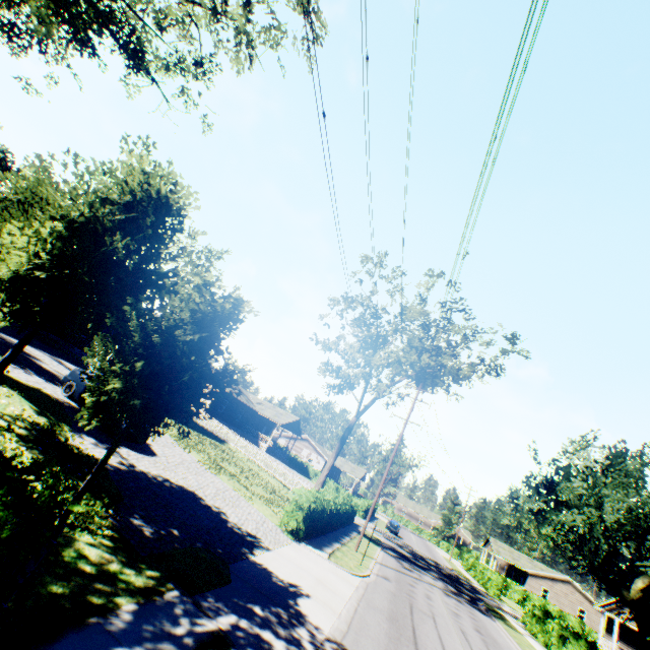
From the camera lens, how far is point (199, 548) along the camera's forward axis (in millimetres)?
9227

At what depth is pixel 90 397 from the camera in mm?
7535

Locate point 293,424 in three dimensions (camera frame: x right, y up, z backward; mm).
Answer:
(-5094, -15768, -51750)

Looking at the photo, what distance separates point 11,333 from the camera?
61.5 feet

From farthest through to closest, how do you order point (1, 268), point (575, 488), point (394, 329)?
point (394, 329) → point (575, 488) → point (1, 268)

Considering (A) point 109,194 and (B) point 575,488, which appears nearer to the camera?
(A) point 109,194

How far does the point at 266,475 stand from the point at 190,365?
2476 cm

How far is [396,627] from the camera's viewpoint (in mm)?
11711

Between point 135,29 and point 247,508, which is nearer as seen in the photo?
point 135,29

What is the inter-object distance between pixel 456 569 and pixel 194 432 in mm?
42575

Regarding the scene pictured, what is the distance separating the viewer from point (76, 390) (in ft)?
47.0

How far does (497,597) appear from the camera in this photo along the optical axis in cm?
3784

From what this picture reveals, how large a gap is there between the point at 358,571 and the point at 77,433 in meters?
14.0

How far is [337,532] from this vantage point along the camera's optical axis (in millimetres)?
23219

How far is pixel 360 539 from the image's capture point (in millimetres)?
20641

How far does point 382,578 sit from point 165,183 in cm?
2144

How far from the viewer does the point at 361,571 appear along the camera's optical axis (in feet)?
53.4

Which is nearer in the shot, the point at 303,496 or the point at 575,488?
the point at 303,496

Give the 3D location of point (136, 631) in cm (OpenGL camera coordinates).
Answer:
(-301, -489, -520)

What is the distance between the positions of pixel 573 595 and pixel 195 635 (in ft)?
235

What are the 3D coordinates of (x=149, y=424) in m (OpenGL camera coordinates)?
(-4.06, -2.30, -7.54)

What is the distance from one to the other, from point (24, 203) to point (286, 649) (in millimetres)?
15283

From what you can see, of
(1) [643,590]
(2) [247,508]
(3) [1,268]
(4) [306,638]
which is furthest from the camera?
(1) [643,590]
